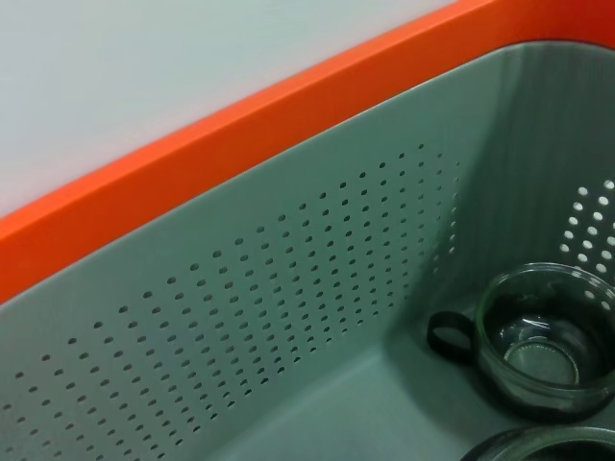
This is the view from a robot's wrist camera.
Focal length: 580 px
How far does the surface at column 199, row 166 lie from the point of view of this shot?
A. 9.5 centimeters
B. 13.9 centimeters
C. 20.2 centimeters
C
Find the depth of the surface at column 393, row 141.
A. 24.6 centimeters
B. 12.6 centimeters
A
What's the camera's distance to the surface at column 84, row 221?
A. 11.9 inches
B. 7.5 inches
B
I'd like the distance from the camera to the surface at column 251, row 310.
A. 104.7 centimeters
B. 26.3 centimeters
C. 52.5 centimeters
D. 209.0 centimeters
B
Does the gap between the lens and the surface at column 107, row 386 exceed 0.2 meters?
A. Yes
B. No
A
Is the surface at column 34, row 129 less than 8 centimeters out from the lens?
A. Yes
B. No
B
